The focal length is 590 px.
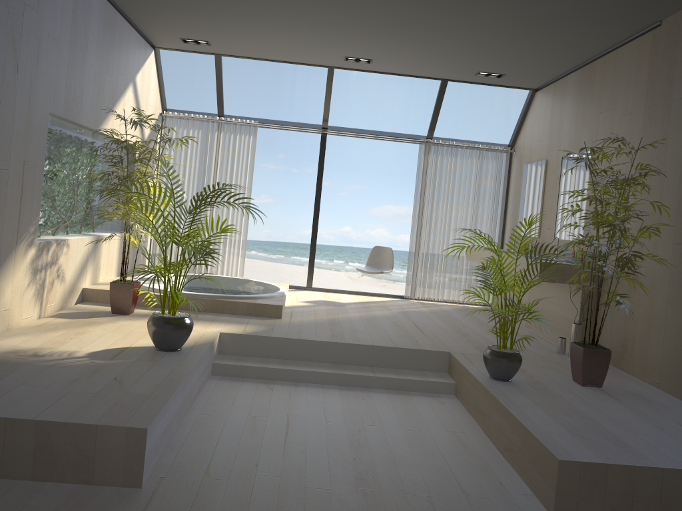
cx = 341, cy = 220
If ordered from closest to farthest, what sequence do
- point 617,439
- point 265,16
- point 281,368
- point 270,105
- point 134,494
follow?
point 134,494
point 617,439
point 281,368
point 265,16
point 270,105

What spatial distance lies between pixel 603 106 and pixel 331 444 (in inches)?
157

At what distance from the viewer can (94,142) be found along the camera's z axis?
5.42 m

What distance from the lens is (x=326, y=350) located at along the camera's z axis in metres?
4.67

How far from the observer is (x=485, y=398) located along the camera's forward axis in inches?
148

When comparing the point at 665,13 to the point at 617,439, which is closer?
the point at 617,439

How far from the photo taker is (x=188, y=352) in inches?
154

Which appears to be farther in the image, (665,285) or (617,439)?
(665,285)

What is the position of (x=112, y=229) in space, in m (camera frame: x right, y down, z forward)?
(-2.39, 0.10, 6.15)

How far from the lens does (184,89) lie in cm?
1667

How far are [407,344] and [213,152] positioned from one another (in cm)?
385

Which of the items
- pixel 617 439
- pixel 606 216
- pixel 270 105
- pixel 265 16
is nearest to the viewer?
pixel 617 439

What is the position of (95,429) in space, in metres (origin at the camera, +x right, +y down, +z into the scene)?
(-1.06, 0.90, 2.55)

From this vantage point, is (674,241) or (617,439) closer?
(617,439)

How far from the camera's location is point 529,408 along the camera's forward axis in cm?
340

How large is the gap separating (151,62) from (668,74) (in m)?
5.27

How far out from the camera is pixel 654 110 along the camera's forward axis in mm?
4567

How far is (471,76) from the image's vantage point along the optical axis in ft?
22.4

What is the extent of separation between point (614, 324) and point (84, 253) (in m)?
4.62

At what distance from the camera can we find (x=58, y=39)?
14.4 ft

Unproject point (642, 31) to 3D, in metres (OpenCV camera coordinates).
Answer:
(2.47, -1.55, 4.83)

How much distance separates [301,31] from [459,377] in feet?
11.6

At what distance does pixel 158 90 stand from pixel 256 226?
34.7ft
